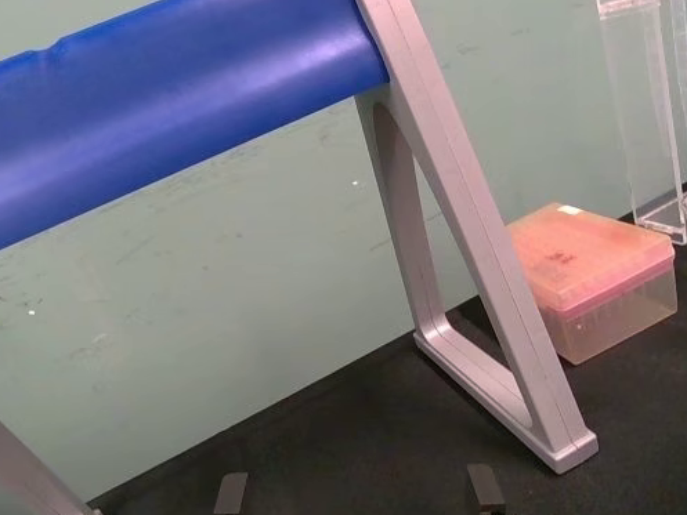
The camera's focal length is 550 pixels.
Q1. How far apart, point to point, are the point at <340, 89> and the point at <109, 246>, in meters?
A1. approximately 0.464 m

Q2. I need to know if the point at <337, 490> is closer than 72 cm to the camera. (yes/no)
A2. yes

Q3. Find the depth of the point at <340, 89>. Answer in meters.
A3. approximately 0.237 m

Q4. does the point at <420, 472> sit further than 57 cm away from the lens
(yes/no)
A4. no

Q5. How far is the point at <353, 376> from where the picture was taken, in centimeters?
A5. approximately 40.2 cm

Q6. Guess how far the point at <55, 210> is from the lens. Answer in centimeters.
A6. approximately 21.9 cm

